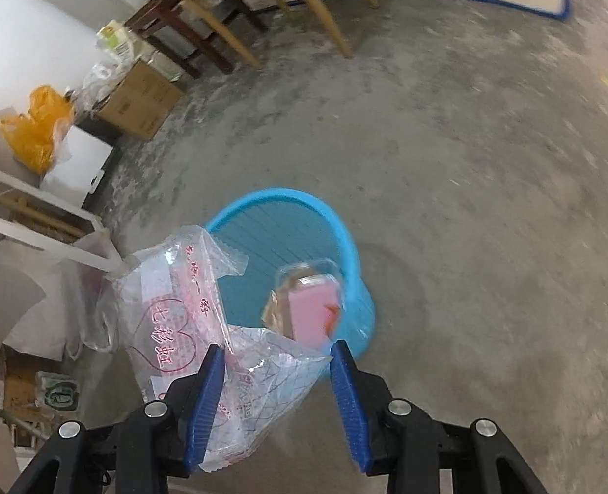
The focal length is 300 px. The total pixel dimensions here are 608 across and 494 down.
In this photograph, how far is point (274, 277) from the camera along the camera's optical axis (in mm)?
493

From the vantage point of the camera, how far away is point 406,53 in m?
0.630

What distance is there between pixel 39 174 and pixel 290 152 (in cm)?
140.7

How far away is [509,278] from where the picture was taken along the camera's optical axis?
0.374 meters

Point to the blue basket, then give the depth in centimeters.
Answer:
(347, 259), 26.8 centimeters

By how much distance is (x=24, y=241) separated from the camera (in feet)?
1.784

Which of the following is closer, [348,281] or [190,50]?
[348,281]

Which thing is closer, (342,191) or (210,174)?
(342,191)

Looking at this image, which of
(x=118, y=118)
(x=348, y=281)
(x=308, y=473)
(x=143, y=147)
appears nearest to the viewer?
(x=348, y=281)

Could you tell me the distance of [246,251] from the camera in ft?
1.434

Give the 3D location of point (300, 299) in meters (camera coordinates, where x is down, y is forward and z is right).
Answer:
(0.084, 0.479, -0.006)

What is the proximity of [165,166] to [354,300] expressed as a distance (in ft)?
3.162

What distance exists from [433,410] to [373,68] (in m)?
0.746

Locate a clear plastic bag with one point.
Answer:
(180,317)

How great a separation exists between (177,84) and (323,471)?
1549mm

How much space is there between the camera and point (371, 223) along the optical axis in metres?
0.518

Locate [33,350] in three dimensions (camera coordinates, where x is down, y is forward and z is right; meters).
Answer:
(0.415, 0.855, -1.158)

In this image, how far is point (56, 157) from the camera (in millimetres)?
1096

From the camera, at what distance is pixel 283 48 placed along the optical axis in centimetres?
90.7
